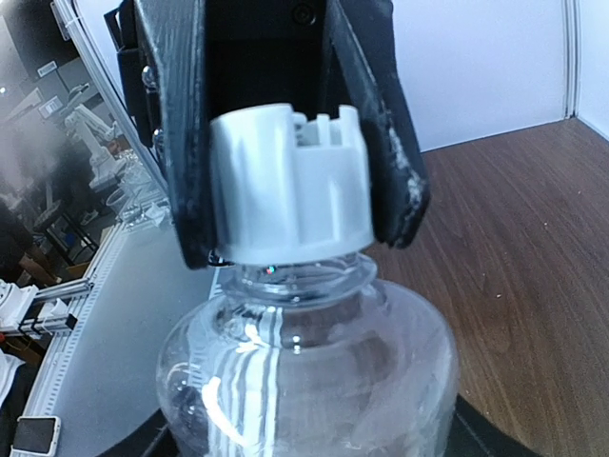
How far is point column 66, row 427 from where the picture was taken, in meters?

0.366 meters

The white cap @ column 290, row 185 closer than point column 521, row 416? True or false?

True

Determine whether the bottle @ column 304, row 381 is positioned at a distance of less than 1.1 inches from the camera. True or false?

False

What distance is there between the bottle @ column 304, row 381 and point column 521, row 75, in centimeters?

77.4 centimeters

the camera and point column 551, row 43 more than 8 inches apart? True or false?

True

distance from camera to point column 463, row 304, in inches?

14.0 inches

